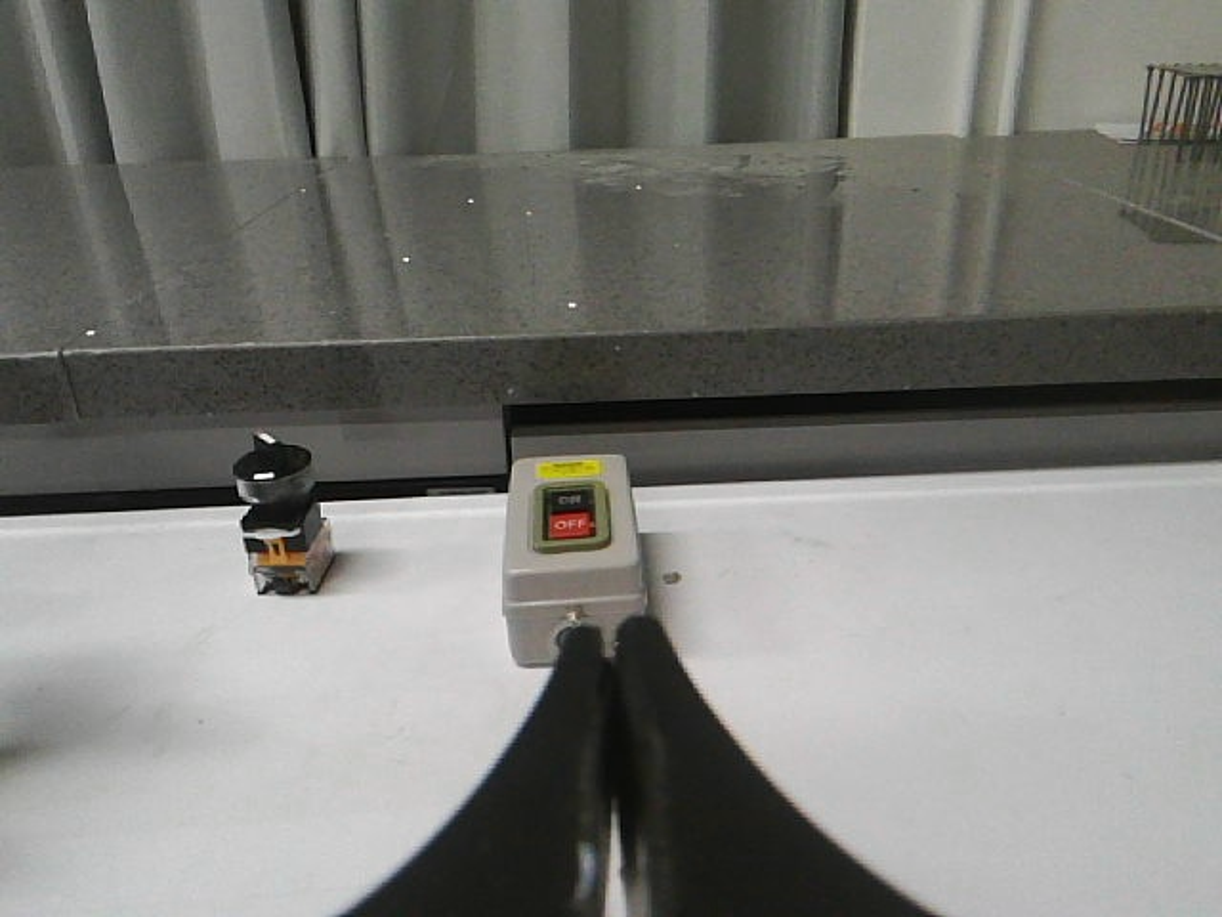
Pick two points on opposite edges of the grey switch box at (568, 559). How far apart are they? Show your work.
Real span ≈ 5.5 cm
Opposite edges: (505, 562), (640, 557)
Apparent span = √((640 − 505)² + (562 − 557)²) = 135 px
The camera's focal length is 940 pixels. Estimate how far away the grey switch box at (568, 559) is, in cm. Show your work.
Distance from the camera = focal length × real span ÷ apparent span = 940 × 5.5 ÷ 135 = 38.3 cm
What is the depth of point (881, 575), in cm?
45.1
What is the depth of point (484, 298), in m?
0.554
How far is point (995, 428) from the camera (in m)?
0.535
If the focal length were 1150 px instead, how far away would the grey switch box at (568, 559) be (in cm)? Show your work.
Distance from the camera = focal length × real span ÷ apparent span = 1150 × 5.5 ÷ 135 = 46.9 cm
